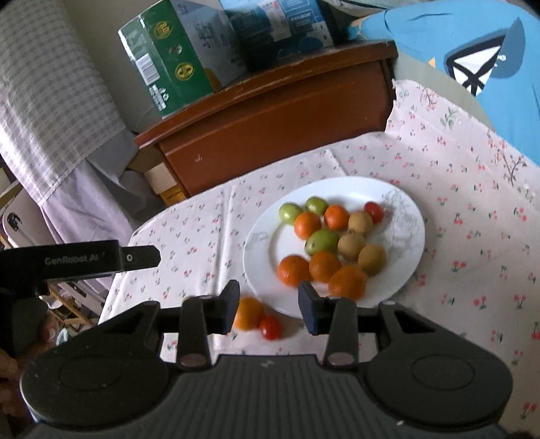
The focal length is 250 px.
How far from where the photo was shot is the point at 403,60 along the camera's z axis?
0.289 metres

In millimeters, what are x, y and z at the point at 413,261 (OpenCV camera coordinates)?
(132, 31, 199)

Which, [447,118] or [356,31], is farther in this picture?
[356,31]

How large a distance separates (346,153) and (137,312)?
39.3cm

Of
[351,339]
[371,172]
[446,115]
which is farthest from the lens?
[371,172]

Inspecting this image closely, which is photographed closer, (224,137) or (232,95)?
(232,95)

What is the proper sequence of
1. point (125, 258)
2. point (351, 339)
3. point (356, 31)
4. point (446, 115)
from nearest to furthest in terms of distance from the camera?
1. point (351, 339)
2. point (125, 258)
3. point (446, 115)
4. point (356, 31)

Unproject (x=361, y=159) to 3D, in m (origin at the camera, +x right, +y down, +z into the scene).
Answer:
(0.149, -0.107, 0.368)

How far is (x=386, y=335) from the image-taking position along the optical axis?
6.7 centimetres

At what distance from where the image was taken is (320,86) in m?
0.359

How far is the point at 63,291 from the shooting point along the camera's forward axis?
674 mm

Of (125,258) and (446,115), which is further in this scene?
(446,115)

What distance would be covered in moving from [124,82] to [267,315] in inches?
33.03

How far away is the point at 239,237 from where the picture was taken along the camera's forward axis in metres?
0.343

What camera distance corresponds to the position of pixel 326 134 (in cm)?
41.8

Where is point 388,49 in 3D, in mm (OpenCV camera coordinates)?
(198, -289, 297)

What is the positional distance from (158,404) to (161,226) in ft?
1.511

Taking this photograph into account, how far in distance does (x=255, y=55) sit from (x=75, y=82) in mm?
496

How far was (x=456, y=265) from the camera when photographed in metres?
0.185

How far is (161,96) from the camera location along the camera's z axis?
1.179 feet

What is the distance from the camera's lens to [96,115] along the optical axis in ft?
1.685

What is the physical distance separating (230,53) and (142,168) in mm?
383

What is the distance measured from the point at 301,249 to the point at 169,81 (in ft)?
1.105
